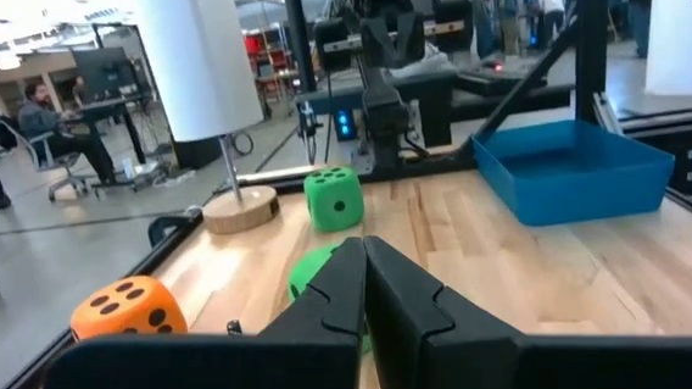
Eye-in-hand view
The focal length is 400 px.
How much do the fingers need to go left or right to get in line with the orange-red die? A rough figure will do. 192 mm to the left
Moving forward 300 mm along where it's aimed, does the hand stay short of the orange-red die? no
